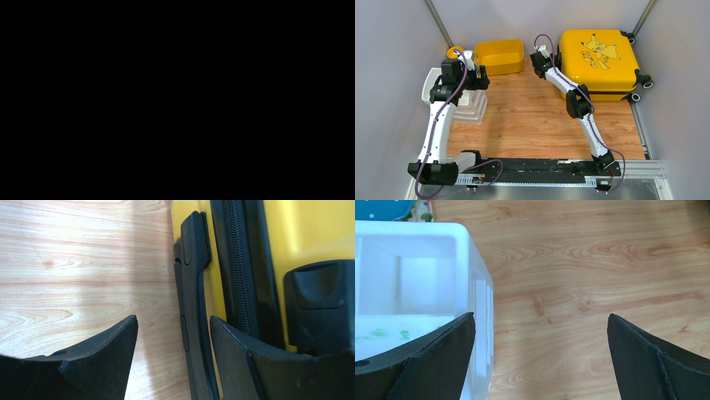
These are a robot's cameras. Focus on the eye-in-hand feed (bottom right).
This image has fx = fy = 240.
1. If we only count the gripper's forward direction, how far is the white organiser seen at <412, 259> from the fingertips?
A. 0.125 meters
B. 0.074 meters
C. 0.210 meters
B
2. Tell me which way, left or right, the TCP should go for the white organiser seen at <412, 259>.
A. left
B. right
A
